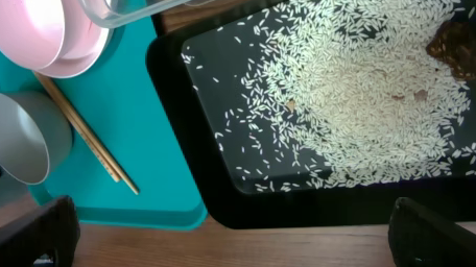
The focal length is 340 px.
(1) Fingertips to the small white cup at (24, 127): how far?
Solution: 17.4 in.
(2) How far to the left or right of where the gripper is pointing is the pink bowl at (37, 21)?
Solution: 8.6 in to the left.
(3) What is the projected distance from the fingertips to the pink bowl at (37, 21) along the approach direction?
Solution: 11.7 in.
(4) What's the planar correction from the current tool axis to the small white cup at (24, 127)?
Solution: 10.8 in to the left, 6.1 in down.
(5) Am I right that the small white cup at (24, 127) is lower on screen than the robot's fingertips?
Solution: No.
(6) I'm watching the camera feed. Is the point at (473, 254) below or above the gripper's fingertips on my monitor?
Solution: Below.
